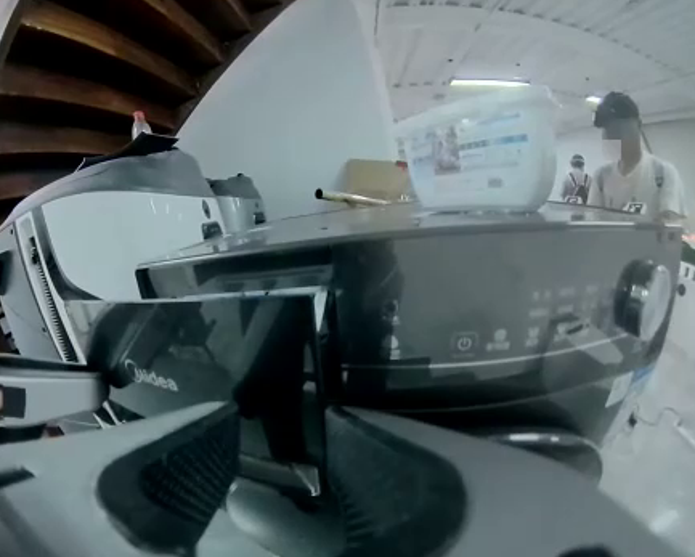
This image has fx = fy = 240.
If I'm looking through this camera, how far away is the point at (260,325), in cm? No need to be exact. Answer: 9 centimeters
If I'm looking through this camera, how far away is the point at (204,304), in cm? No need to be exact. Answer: 9 centimeters
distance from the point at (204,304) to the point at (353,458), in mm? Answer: 86 millimeters
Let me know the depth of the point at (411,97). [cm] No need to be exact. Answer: 316 centimeters
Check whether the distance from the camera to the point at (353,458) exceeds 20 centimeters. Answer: No
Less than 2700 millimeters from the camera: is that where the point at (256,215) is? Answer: Yes
